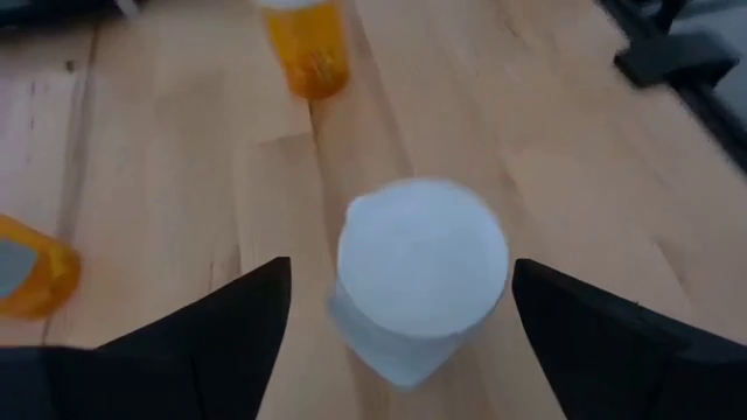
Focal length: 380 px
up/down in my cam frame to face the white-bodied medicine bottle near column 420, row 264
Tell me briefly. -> In the picture, up.
